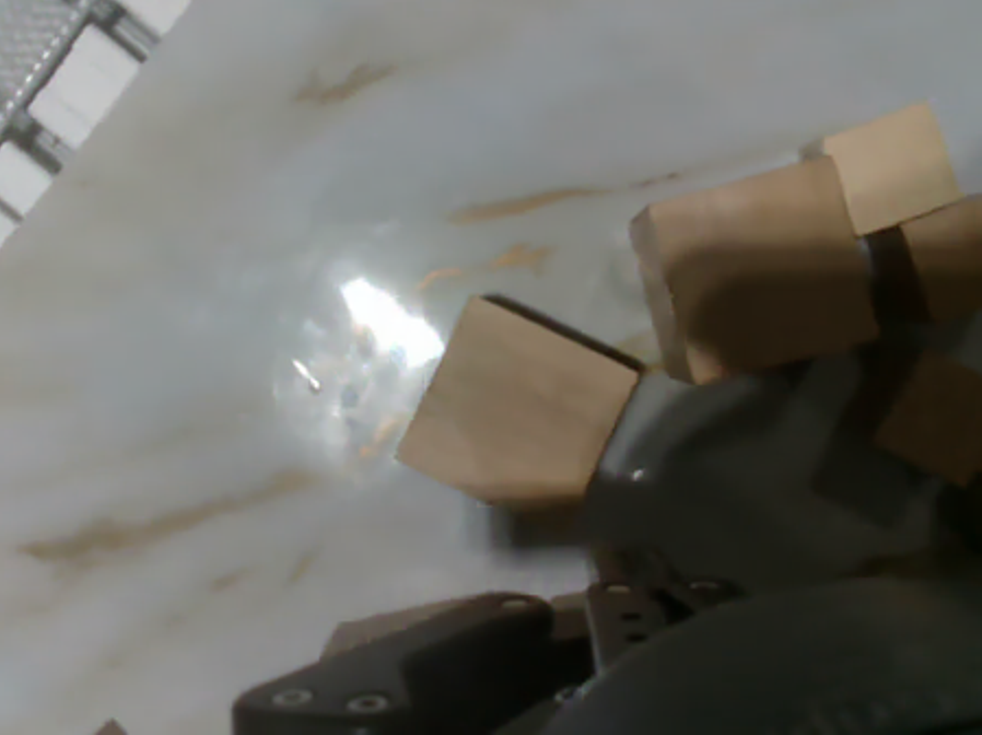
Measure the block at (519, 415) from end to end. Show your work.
Real span ≈ 4.9 cm
Endpoints: (433, 374), (600, 454)
Span in the image = √((600 − 433)² + (454 − 374)²) = 185 px
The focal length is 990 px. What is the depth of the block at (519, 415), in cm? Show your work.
Depth = focal length × real span / span in the image = 990 × 4.9 / 185 = 26.2 cm
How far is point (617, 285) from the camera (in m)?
0.31
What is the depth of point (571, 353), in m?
0.26
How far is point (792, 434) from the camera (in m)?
0.30
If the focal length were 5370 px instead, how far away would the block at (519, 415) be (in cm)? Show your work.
Depth = focal length × real span / span in the image = 5370 × 4.9 / 185 = 142.2 cm
